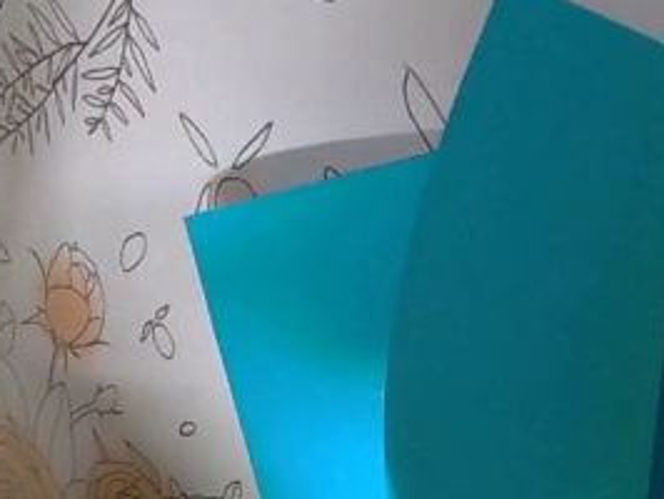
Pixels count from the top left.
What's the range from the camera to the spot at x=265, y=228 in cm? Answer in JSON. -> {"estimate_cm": 12.2}
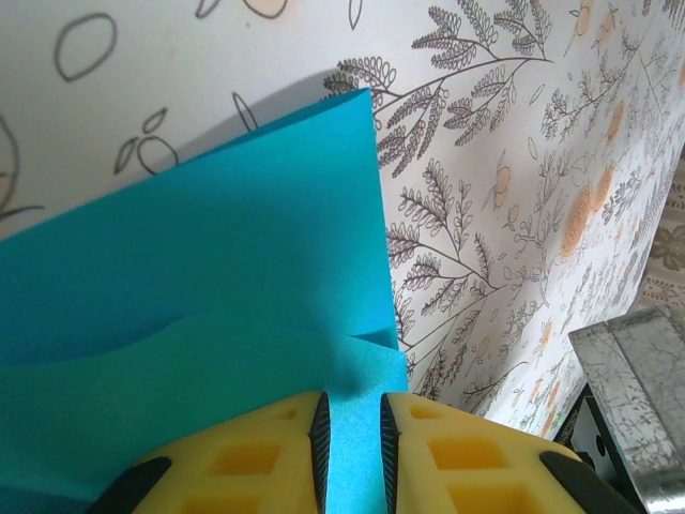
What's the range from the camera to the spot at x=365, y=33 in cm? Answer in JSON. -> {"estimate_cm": 7.3}
